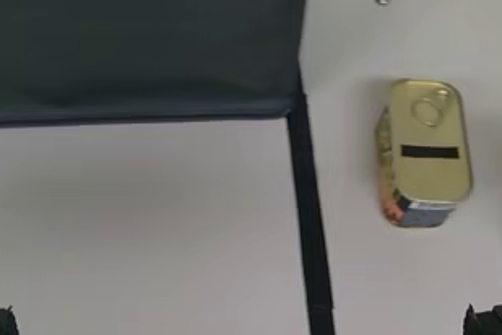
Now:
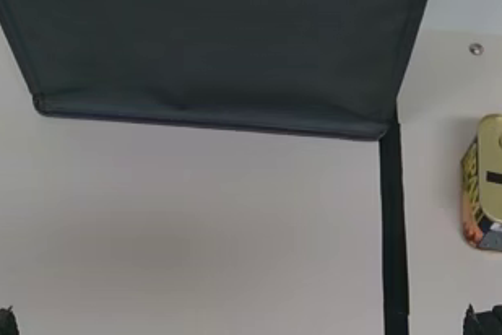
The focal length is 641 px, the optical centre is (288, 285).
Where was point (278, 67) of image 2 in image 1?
[160, 53]
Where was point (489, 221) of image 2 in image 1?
[408, 201]
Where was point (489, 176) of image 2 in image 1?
[404, 150]
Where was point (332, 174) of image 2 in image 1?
[238, 161]
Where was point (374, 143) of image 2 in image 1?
[280, 120]
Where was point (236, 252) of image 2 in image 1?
[142, 263]
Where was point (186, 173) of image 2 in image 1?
[77, 178]
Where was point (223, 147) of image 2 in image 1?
[115, 143]
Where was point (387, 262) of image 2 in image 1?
[305, 253]
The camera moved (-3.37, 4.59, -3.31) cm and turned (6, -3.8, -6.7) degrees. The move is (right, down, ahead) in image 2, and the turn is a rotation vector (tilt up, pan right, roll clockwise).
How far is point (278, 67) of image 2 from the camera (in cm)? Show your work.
Match in image 1: (160, 53)
Lens distortion: small
Corrected for the turn = (160, 53) rotated by (-6, 3.8, 6.7) degrees = (230, 118)
Parallax in y = 118 - 67 = 51 px
Pixels from centre = 118 - 285 = -167 px
Depth = (focal length * move down - pixels from centre * move ahead) / parallax = (641 * 4.59 - (-167) * (-3.31)) / 51 = (2942.19 - 552.77) / 51 = 2389.42 / 51 = 46.9 cm
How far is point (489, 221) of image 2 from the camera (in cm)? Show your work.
Match in image 1: (408, 201)
Lens distortion: small
Corrected for the turn = (408, 201) rotated by (-6, 3.8, 6.7) degrees = (457, 285)
Parallax in y = 285 - 221 = 64 px
Pixels from centre = 285 - 285 = 0 px
Depth = (focal length * move down - pixels from centre * move ahead) / parallax = (641 * 4.59 - 0 * (-3.31)) / 64 = (2942.19 - 0) / 64 = 2942.19 / 64 = 46.0 cm
